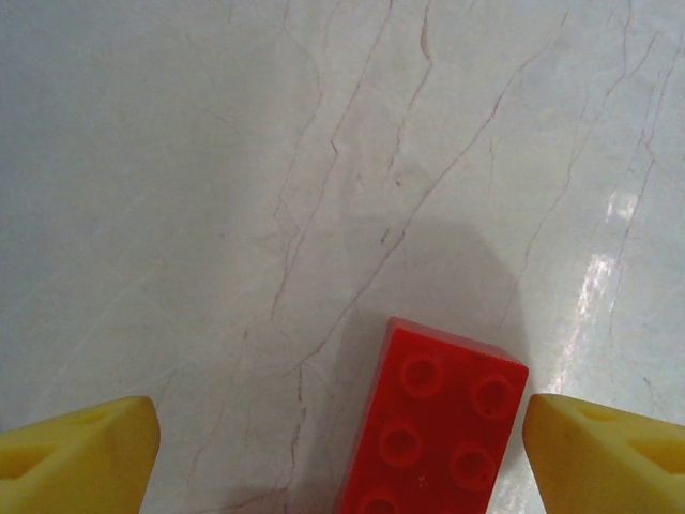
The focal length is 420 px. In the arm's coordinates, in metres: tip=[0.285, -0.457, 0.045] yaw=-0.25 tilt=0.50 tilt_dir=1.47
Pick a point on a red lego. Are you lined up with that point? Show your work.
Red lego: pixel (434, 428)
Going straight down, the gripper lands at: (345, 389)
Error right in the image: about 0.020 m
Error up in the image: about -0.003 m
Image right, in the arm's axes = (cos(yaw), sin(yaw)) = (cos(-0.25), sin(-0.25)) = (0.969, -0.247)
Image up, in the arm's axes = (-sin(yaw), cos(yaw)) = (0.247, 0.969)
Move = error right * image right + error up * image up = 0.020 * (0.969, -0.247) + (-0.003) * (0.247, 0.969) = (0.019, -0.008) m
Goal = tip + move = (0.285, -0.457) + (0.019, -0.008) = (0.304, -0.465) m
Distance to move = sqrt(0.019^2 + (-0.008)^2) = 0.021 m
Lined up (within 0.02 m)? 0.021 >= 0.02, so no
